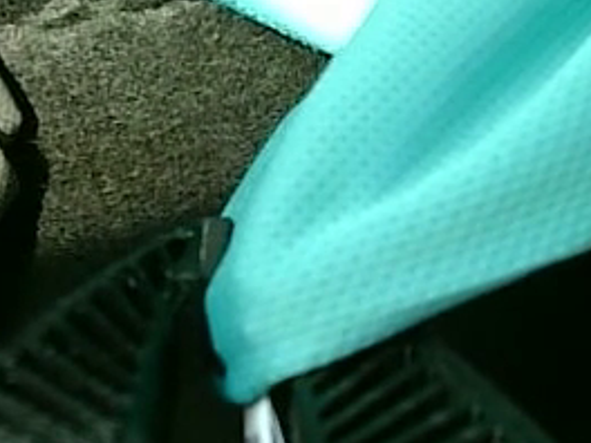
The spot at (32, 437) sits 9.4 cm from the camera.
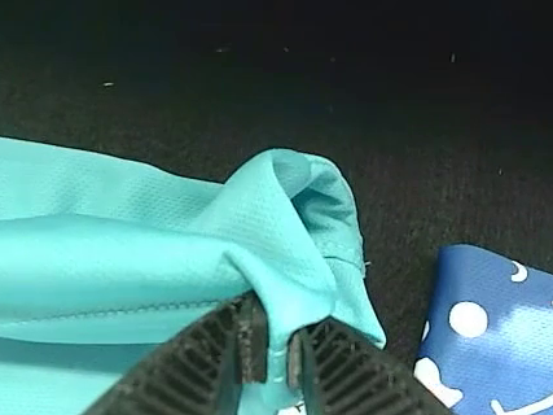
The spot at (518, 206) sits 21.3 cm from the camera.
